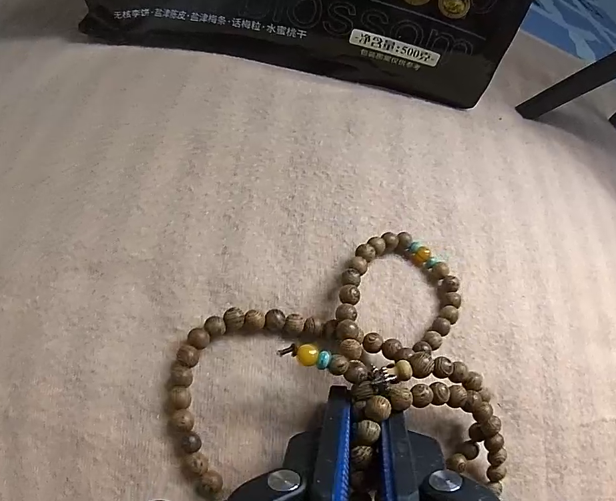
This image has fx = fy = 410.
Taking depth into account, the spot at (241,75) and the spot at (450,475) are 18.9 cm apart.
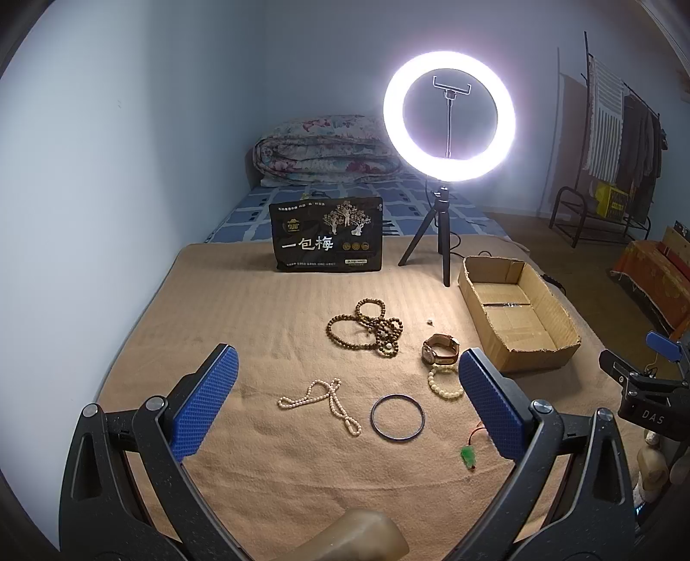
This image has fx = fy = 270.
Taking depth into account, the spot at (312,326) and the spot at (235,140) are 93.4 cm apart.
